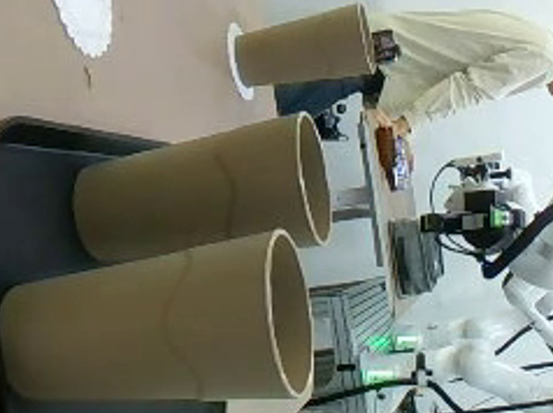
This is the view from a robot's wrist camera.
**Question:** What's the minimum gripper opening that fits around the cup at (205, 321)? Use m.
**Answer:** approximately 0.072 metres

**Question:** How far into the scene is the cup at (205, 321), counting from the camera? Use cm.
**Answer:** approximately 38.4 centimetres

